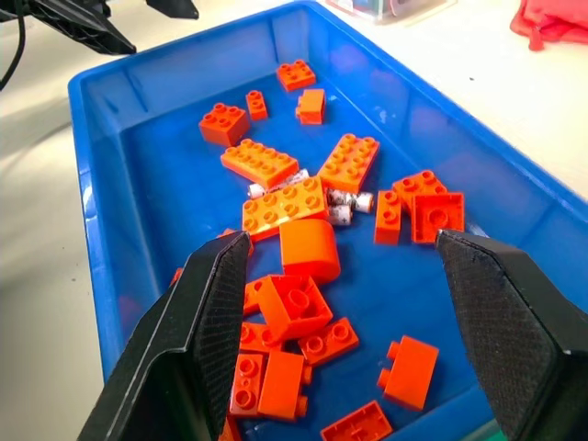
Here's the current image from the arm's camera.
Based on this photo, what's the distance between point (231, 337) and the batteries seen at (344, 206)? Reply in plain English.
In the real scene, point (231, 337) and the batteries seen at (344, 206) are separated by 17.7cm, point to point.
From where this photo was taken, how far away is the batteries seen at (344, 206)? Reply in plain English.
The distance between the lens and the batteries seen at (344, 206) is 24.4cm.
If I'm looking through this camera, how far away is point (364, 82)? Reply in plain English.
Looking through the camera, point (364, 82) is about 29.2cm away.
What's the spatial distance between point (39, 263) and point (474, 249)? Reply in plain English.
The actual distance between point (39, 263) and point (474, 249) is close to 28.6cm.
Does point (318, 375) lie farther from the camera than point (474, 249)?
yep
Find the distance between point (318, 375) and point (364, 82). Reply in plain English.
The straight-line distance between point (318, 375) and point (364, 82) is 22.3cm.
